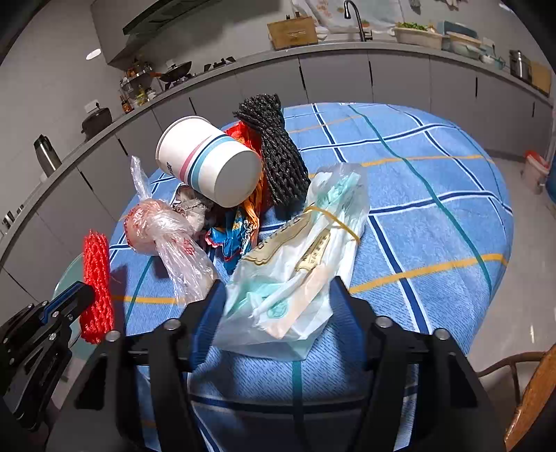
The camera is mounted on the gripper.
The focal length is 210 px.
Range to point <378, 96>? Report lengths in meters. Close to 1.060 m.
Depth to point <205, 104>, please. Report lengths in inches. I'd say 52.7 in.
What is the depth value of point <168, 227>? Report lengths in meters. Somewhere near 0.155 m.
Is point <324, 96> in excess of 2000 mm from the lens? Nope.
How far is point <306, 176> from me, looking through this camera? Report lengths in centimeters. Roughly 21.1 cm from the viewpoint.
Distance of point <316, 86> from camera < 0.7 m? Nope.
